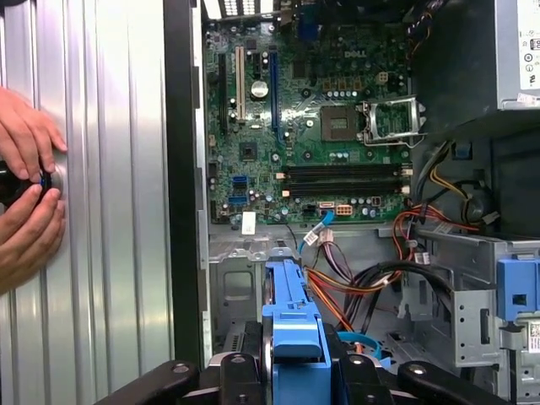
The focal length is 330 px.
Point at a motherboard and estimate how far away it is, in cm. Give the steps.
Pixel: (321, 126)
Endpoints: (307, 27), (309, 221)
Size in the image = sqrt((309 - 307)^2 + (221 - 27)^2) = 194 px
Actual size: about 22.9 cm
Depth = focal length * actual size / size in the image = 330 * 22.9 / 194 = 39.0 cm
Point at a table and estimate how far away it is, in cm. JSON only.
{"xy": [110, 212], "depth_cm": 41.7}
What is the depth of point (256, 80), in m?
0.397
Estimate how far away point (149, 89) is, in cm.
41.7
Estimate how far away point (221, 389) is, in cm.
9.2
